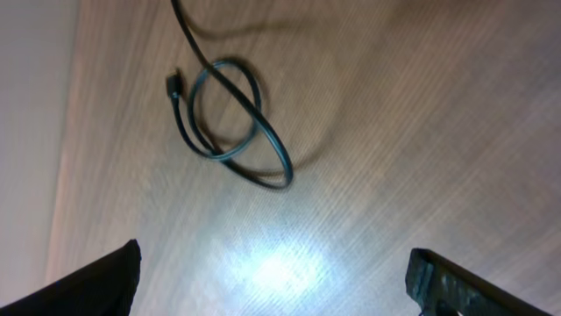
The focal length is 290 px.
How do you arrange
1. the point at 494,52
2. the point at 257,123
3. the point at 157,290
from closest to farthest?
the point at 494,52, the point at 257,123, the point at 157,290

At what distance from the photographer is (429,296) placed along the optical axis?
8.6 centimetres

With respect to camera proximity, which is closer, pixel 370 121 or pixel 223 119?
pixel 370 121

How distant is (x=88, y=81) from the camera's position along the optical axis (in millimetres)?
350

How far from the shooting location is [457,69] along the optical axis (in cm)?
16.6

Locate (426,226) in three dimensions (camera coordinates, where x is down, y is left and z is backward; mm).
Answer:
(46, -99, -188)

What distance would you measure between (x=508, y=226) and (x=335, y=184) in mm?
107

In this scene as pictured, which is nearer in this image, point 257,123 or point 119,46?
point 257,123

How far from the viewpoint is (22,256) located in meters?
0.484

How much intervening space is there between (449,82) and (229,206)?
0.662 ft

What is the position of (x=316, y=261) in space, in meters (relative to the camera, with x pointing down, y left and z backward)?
(0.085, -0.032, -0.233)

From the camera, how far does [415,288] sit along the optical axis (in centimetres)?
9.3

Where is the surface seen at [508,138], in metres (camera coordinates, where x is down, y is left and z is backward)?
(-0.011, -0.131, -0.159)

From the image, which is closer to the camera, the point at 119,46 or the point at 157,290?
the point at 119,46

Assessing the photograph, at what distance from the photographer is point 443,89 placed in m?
0.171

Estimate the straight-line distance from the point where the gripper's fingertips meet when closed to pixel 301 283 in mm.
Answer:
168

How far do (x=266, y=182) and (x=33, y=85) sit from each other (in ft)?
1.096

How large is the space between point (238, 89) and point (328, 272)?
168 mm

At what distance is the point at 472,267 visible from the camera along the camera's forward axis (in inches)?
7.04

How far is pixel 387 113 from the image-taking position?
0.620 feet

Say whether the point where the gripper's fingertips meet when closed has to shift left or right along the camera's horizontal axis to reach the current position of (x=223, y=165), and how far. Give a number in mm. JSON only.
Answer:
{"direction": "left", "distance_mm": 50}

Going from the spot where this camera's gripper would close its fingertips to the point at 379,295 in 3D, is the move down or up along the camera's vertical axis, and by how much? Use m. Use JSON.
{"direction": "down", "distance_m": 0.069}

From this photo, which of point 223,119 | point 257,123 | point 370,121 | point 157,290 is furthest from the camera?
point 157,290

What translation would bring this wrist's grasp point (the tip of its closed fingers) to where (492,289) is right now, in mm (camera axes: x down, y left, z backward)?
(-4, -50, 29)

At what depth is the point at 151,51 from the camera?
288 millimetres

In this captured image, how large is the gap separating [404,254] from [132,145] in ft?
0.982

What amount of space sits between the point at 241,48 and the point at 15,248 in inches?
20.56
